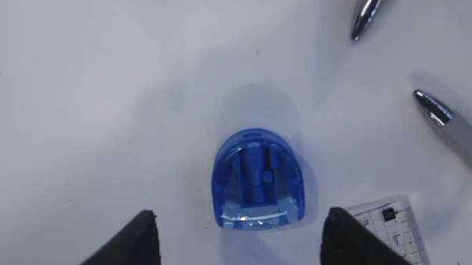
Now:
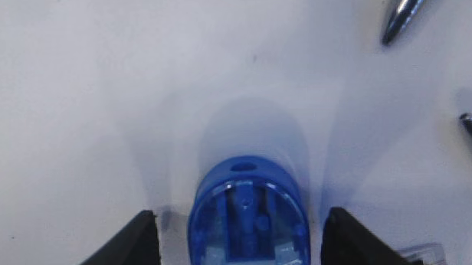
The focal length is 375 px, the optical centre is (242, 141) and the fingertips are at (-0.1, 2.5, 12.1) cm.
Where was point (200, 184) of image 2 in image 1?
[218, 151]
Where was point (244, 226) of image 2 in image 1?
[254, 179]
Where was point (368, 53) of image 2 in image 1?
[341, 47]
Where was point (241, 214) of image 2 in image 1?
[251, 170]
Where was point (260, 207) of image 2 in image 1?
[265, 163]
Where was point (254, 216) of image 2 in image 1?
[261, 171]
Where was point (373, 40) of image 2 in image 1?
[345, 37]
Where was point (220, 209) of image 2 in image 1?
[235, 166]
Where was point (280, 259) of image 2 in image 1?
[282, 206]
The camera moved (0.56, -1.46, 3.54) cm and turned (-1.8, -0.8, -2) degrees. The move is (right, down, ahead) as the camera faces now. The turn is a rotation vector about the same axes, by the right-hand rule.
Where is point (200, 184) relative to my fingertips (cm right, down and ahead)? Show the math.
Match in image 1: (218, 151)
Lens distortion: small
Without the rotation = (218, 151) rotated by (1.8, 0.8, 2) degrees = (223, 138)
Parallax in y = 138 - 184 = -46 px
Pixels from centre = 138 - 141 = -3 px
Depth = (focal length × move down - pixels from centre × move ahead) / parallax = (375 × (-1.46) - (-3) × 3.54) / (-46) = (-547.5 - (-10.62)) / (-46) = -536.88 / (-46) = 11.7 cm
Right of the camera = (x - centre x) × depth / focal length = (200 - 242) × 11.7 / 375 = -1.3 cm
Down from the camera = (y - centre y) × depth / focal length = (184 - 141) × 11.7 / 375 = 1.3 cm
From the fingertips = (right, down, depth) - fingertips = (-1.3, 1.3, 11.7) - (-0.1, 2.5, 12.1) = (-1.2, -1.2, -0.4) cm
Would closing now pinch that exact spot? maybe
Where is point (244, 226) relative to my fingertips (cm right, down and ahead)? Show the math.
Match in image 1: (254, 179)
Lens distortion: small
Without the rotation = (254, 179) rotated by (1.8, 0.8, 2) degrees = (258, 168)
Parallax in y = 168 - 226 = -58 px
Pixels from centre = 168 - 141 = 27 px
Depth = (focal length × move down - pixels from centre × move ahead) / parallax = (375 × (-1.46) - 27 × 3.54) / (-58) = (-547.5 - 95.58) / (-58) = -643.08 / (-58) = 11.1 cm
Right of the camera = (x - centre x) × depth / focal length = (244 - 242) × 11.1 / 375 = 0.1 cm
Down from the camera = (y - centre y) × depth / focal length = (226 - 141) × 11.1 / 375 = 2.5 cm
From the fingertips = (right, down, depth) - fingertips = (0.1, 2.5, 11.1) - (-0.1, 2.5, 12.1) = (0.2, 0.0, -1.0) cm
Would closing now pinch that exact spot? yes
